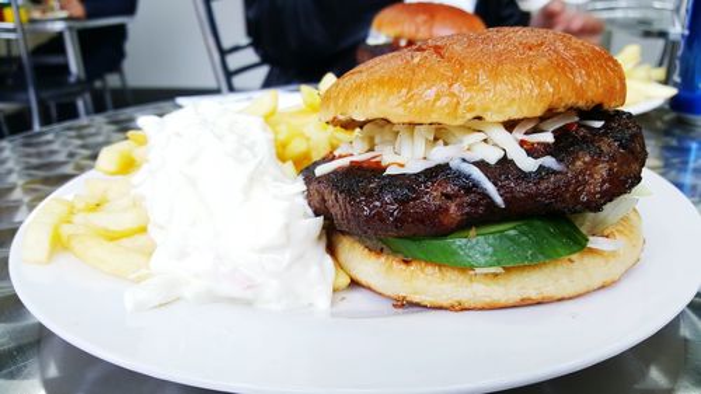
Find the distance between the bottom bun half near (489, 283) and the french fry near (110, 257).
13.6 centimetres
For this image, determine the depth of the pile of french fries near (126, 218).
36.6 centimetres
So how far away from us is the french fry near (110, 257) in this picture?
34.5 centimetres
